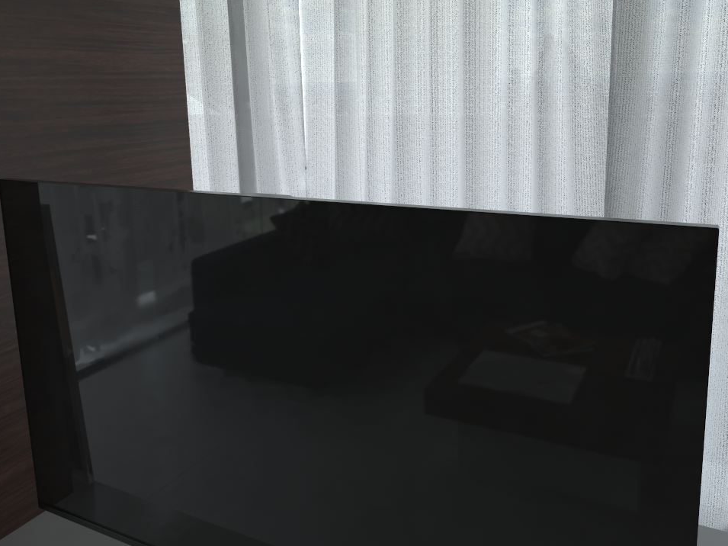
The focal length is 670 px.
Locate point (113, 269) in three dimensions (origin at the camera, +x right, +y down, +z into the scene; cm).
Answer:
(-44, -1, 119)

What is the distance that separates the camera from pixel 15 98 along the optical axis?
1.39 metres

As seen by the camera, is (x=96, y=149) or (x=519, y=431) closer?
(x=519, y=431)

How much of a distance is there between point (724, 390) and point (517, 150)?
0.94m

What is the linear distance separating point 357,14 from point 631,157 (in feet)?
3.45

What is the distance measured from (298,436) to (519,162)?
1.39m

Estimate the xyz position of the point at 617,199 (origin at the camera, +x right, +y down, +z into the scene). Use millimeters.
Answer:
(764, -222, 2025)

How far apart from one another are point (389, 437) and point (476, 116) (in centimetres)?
142

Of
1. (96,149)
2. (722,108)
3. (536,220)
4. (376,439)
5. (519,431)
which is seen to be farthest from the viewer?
(722,108)

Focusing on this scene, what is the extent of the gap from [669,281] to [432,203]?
1.59 m

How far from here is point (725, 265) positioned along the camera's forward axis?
6.47 ft

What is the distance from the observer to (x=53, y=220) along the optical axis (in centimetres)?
124

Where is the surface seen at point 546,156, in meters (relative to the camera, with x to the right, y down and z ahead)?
(0.57, -0.36, 2.09)

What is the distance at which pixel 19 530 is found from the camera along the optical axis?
1545 millimetres

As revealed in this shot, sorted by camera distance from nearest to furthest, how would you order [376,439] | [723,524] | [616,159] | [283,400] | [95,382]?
[376,439], [283,400], [95,382], [616,159], [723,524]

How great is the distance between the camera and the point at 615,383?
825 mm

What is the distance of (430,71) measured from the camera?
2.21 m

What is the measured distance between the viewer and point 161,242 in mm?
1121

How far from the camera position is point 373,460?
1027 mm

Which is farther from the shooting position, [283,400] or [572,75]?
[572,75]

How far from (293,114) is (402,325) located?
1.75 meters

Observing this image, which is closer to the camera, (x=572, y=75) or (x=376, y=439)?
(x=376, y=439)

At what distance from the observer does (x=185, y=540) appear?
128cm
